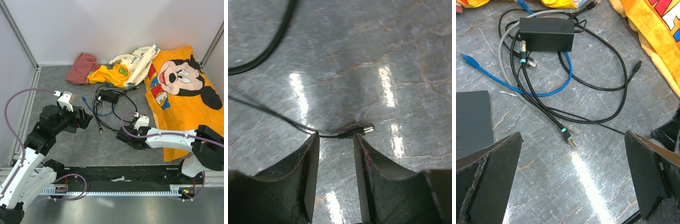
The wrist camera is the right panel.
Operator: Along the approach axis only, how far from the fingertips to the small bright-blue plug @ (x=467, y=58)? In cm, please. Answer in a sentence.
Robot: Along the gripper's pointing direction, the small bright-blue plug @ (x=467, y=58) lies ahead of the fingertips by 21.4 cm.
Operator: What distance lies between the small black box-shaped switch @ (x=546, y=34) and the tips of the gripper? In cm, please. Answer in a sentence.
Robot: The small black box-shaped switch @ (x=546, y=34) lies roughly 26.6 cm from the fingertips.
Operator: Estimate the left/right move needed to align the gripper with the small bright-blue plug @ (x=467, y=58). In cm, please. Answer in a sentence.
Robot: Seen from the wrist camera, the small bright-blue plug @ (x=467, y=58) is offset from the fingertips by 19.9 cm to the left.
